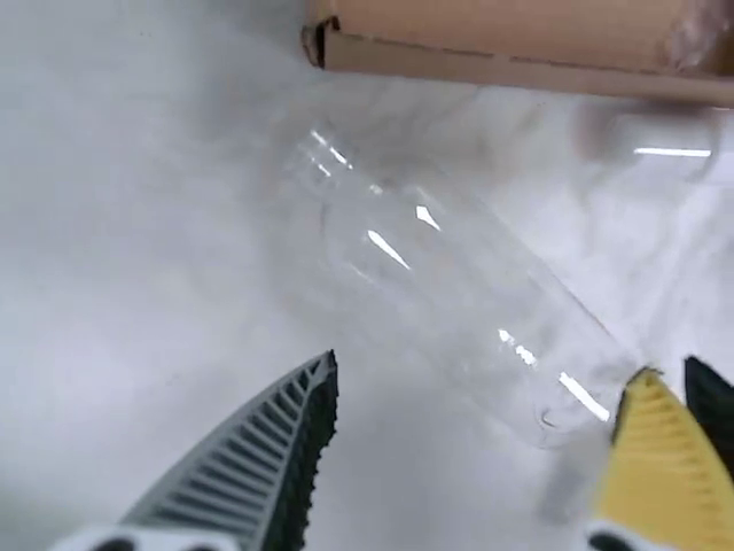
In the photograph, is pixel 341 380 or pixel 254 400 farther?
pixel 341 380

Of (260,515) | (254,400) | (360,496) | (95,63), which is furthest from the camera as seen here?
(360,496)

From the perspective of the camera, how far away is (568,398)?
184mm

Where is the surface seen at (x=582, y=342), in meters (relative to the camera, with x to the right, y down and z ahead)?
(0.074, 0.023, 0.180)

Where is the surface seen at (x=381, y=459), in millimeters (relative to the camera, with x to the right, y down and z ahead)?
(4, 64, 181)

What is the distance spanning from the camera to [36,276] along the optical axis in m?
0.154

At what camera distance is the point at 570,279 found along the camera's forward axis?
0.569 feet

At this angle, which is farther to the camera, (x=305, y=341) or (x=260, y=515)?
(x=305, y=341)

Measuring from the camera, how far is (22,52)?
140 mm

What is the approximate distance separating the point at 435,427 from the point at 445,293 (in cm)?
4.9

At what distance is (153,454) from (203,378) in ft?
0.103

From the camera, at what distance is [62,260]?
6.04 inches

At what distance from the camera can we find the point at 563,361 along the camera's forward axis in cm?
18.0

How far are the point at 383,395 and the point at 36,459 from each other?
0.114 meters

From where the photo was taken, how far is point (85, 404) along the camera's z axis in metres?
0.165

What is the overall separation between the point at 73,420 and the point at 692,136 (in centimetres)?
21.8

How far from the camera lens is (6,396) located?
0.530ft
